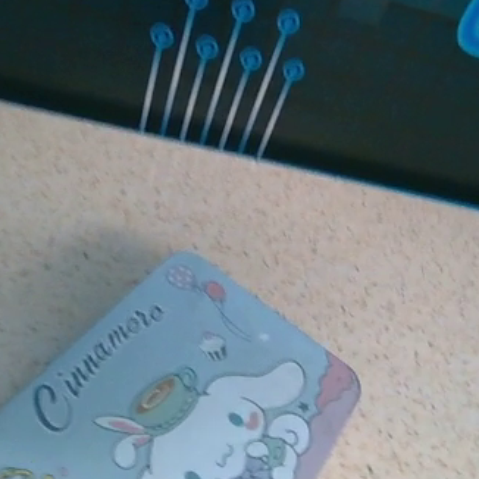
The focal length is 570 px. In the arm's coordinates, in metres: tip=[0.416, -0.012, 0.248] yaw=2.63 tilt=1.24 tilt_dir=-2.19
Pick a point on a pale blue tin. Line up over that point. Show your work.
Pale blue tin: at (159, 440)
Spot straight below the gripper: below the picture
Error right in the picture ≈ 0.010 m
Error up in the picture ≈ 0.065 m
Picture right, in the arm's axes = (cos(yaw), sin(yaw)) = (cos(2.63), sin(2.63)) = (-0.872, 0.490)
Picture up, in the arm's axes = (-sin(yaw), cos(yaw)) = (-0.490, -0.872)
Move = error right × picture right + error up × picture up = 0.010 × (-0.872, 0.490) + 0.065 × (-0.490, -0.872) = (-0.041, -0.052) m
Goal = tip + move = (0.416, -0.012) + (-0.041, -0.052) = (0.375, -0.064) m
Distance to move = √((-0.041)² + (-0.052)²) = 0.066 m
Lined up before moving (within 0.02 m)? 0.066 ≥ 0.02, so no
